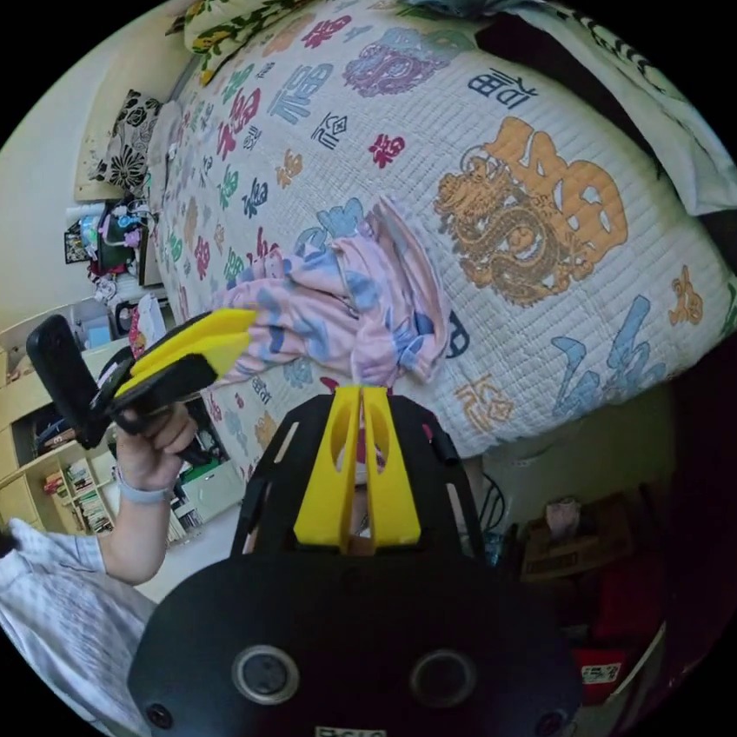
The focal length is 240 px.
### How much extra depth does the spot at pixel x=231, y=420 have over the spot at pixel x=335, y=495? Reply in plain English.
The difference in camera distance, the spot at pixel x=231, y=420 minus the spot at pixel x=335, y=495, is 24.0 inches.

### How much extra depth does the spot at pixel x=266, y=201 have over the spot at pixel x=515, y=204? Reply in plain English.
The difference in camera distance, the spot at pixel x=266, y=201 minus the spot at pixel x=515, y=204, is 6.7 inches.

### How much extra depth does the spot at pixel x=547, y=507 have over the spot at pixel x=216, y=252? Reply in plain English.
The difference in camera distance, the spot at pixel x=547, y=507 minus the spot at pixel x=216, y=252, is 4.0 inches.

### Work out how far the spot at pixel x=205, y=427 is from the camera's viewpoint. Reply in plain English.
The spot at pixel x=205, y=427 sits 87.7 inches from the camera.

